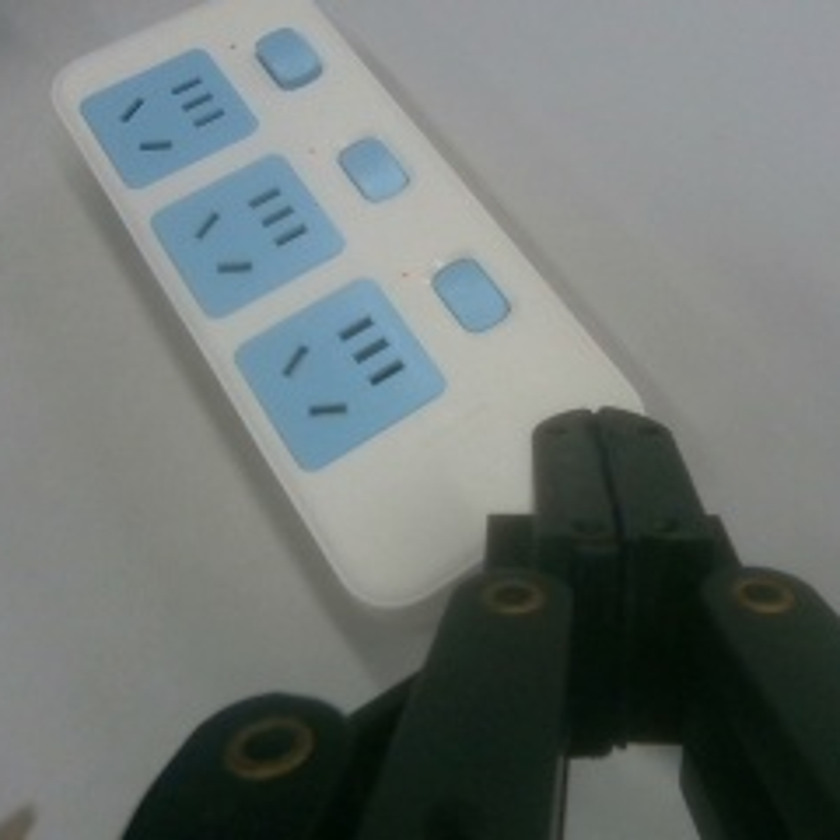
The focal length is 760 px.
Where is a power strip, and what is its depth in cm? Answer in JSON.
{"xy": [397, 348], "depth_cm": 16.1}
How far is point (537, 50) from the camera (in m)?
0.230
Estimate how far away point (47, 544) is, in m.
0.173
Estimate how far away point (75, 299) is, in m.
0.196
